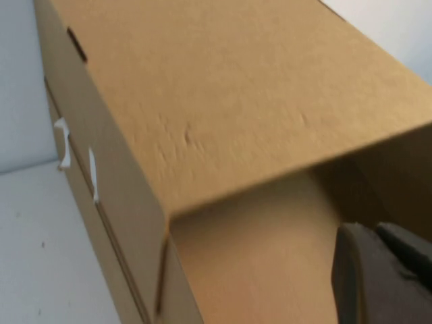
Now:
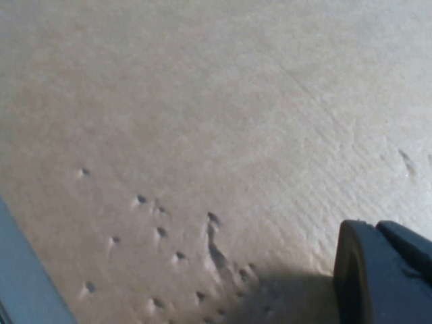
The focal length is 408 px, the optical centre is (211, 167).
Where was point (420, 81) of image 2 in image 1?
[333, 89]
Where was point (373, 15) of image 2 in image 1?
[316, 58]
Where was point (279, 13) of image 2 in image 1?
[253, 57]
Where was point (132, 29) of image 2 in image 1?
[174, 62]
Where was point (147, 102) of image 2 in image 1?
[174, 88]
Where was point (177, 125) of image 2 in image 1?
[186, 96]
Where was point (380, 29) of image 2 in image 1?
[318, 65]
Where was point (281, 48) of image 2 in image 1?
[249, 71]
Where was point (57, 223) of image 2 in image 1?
[133, 119]
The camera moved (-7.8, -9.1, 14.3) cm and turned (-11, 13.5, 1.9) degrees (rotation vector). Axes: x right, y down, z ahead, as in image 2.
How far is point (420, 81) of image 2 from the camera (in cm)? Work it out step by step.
Match in image 1: (333, 89)
Lens distortion: small
Without the rotation = (333, 89) rotated by (11, -13.5, -1.9) degrees = (233, 6)
Disparity in x = 233 - 420 = -187 px
Pixels from centre = 233 - 211 = 22 px
Depth = (focal length * move right - pixels from centre * move ahead) / disparity = (408 * (-7.8) - 22 * 14.3) / (-187) = (-3182.4 - 314.6) / (-187) = -3497 / (-187) = 18.7 cm
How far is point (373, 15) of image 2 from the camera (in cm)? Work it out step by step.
Match in image 1: (316, 58)
Lens distortion: small
Without the rotation = (316, 58) rotated by (11, -13.5, -1.9) degrees = (216, -29)
Disparity in x = 216 - 373 = -157 px
Pixels from centre = 216 - 211 = 5 px
Depth = (focal length * move right - pixels from centre * move ahead) / disparity = (408 * (-7.8) - 5 * 14.3) / (-157) = (-3182.4 - 71.5) / (-157) = -3253.9 / (-157) = 20.7 cm
